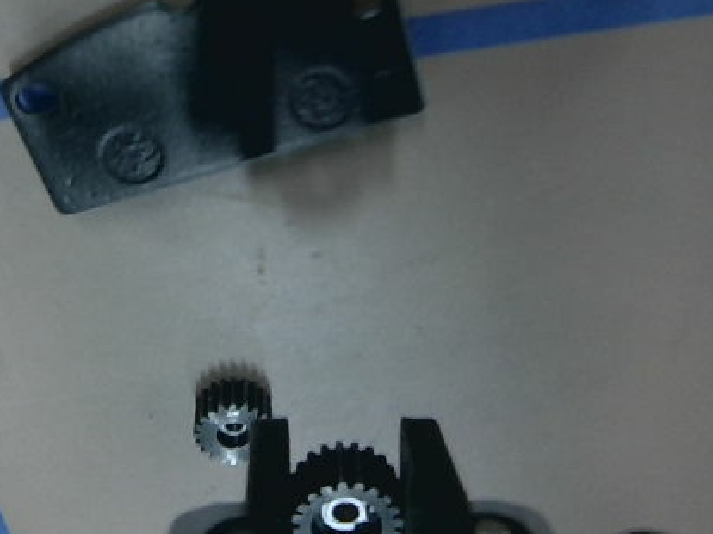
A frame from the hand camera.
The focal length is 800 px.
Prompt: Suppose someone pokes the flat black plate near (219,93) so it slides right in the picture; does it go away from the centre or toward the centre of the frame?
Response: Toward the centre.

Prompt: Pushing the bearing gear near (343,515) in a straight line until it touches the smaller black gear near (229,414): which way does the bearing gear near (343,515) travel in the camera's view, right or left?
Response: Left.

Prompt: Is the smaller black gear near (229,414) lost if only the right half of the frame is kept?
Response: Yes.

